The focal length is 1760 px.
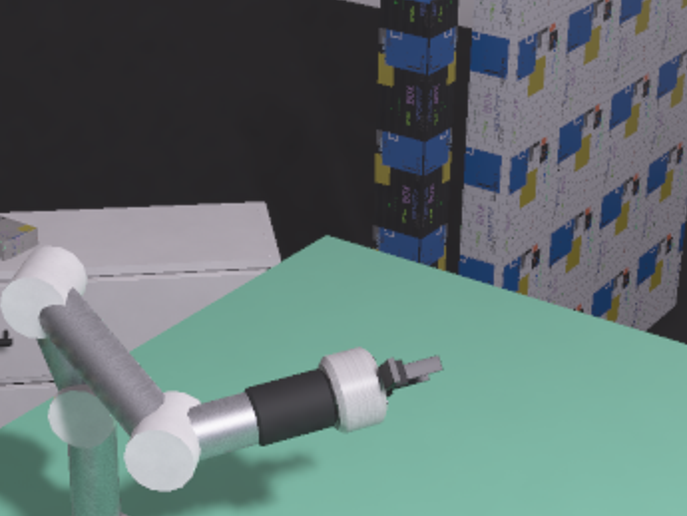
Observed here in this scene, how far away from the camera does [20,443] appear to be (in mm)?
1791

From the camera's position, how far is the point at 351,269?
217.4 centimetres

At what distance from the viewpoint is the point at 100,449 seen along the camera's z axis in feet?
5.03

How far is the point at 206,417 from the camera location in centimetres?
140.5

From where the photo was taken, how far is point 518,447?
5.914ft

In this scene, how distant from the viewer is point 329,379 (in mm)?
1429

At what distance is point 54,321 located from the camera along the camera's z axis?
1.46m

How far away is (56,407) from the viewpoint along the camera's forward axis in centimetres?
150.5
